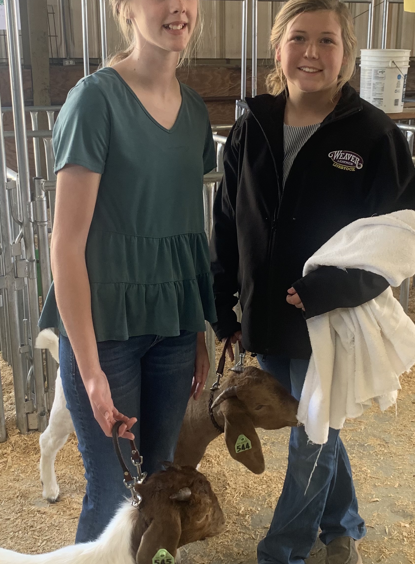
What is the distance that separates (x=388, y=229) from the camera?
2.02 m

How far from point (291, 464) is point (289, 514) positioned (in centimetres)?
18

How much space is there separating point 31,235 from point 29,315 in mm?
412

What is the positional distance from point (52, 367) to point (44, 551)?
1.12 metres

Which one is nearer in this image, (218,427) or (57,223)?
(57,223)

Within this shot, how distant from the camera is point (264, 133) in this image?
219 centimetres

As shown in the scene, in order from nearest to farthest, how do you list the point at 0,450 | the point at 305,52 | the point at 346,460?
the point at 305,52 < the point at 346,460 < the point at 0,450

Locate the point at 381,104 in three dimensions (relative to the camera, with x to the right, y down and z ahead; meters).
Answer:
(1.10, -1.12, 4.79)

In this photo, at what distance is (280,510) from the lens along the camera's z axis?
245 cm

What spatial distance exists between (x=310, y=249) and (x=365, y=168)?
0.28 m

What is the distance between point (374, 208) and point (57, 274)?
923 millimetres

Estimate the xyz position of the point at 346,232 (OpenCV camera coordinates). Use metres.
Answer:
(0.39, -0.13, 2.06)

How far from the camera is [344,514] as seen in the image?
262cm

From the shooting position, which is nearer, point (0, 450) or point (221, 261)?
point (221, 261)

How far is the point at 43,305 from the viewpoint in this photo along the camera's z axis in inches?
73.7

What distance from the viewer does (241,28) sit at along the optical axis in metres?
9.13

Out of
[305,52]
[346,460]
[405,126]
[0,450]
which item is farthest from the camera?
[405,126]

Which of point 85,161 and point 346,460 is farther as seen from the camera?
point 346,460

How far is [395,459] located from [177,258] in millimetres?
2029

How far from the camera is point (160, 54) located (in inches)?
71.2

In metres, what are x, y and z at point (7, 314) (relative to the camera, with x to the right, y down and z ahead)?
(-1.01, 0.16, 3.63)

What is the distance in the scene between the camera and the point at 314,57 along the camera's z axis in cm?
211

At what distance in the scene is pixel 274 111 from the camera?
7.32ft
